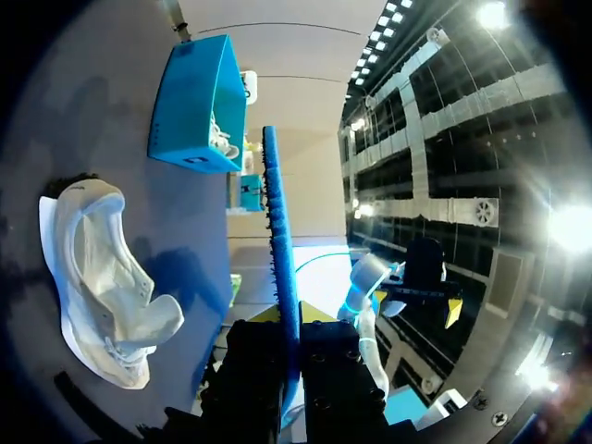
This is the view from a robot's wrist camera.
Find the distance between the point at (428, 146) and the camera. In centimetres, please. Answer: About 332.1 centimetres.
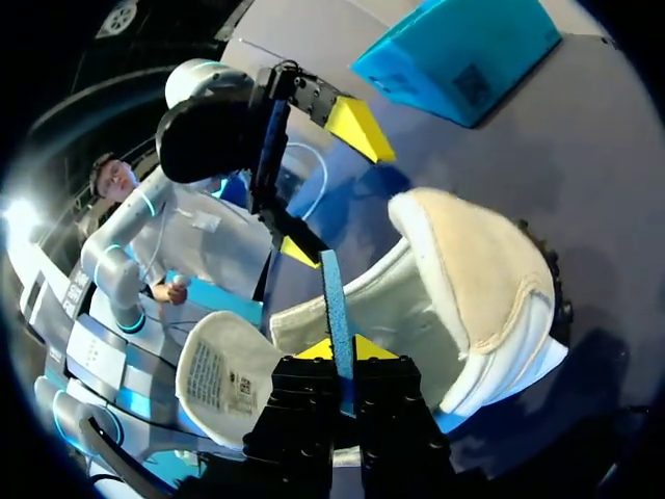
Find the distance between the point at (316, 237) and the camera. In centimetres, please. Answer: About 17.3 centimetres.
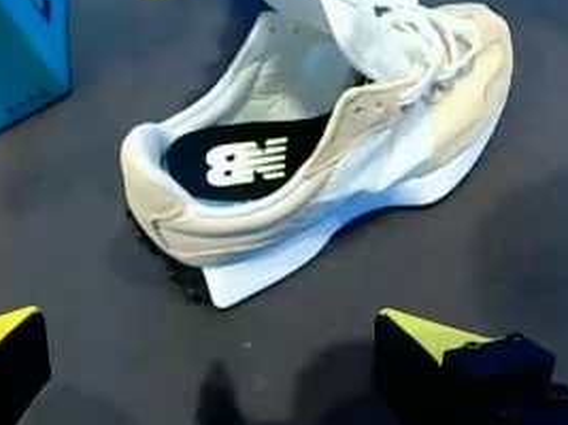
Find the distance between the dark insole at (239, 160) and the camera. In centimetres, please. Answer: About 24.0 centimetres.
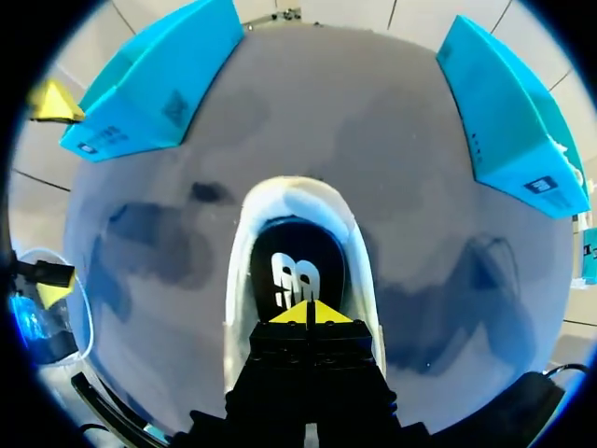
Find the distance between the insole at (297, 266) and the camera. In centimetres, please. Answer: About 11.1 centimetres.
